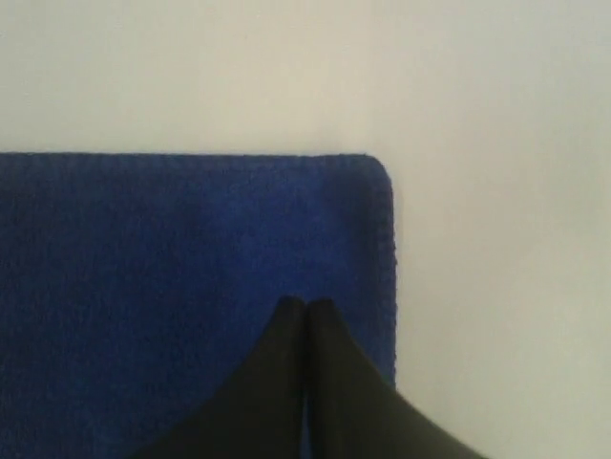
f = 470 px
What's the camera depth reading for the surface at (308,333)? roughly 9.7 centimetres
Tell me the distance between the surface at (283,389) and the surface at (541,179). roughly 13.8 centimetres
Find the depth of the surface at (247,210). roughly 14.4 centimetres
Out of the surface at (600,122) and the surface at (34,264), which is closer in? the surface at (34,264)
